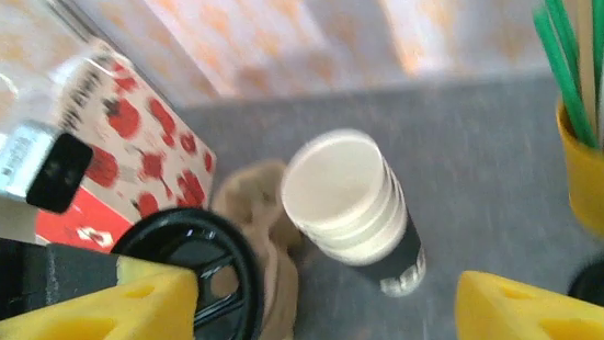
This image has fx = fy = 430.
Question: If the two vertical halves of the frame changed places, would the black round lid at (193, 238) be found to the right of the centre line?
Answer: yes

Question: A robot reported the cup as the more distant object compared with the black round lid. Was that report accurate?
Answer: yes

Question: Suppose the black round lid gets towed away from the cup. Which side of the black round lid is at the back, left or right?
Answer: right

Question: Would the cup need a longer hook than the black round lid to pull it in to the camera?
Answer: yes

